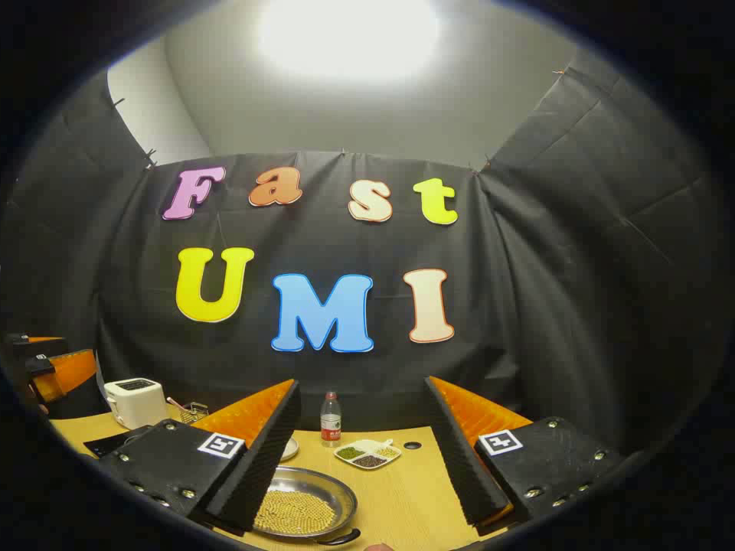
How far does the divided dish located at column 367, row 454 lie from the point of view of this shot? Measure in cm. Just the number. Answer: 51.0
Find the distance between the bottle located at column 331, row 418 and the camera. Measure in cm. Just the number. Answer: 59.2
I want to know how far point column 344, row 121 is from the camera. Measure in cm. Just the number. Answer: 195.2
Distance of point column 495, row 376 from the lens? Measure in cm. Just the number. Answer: 72.6
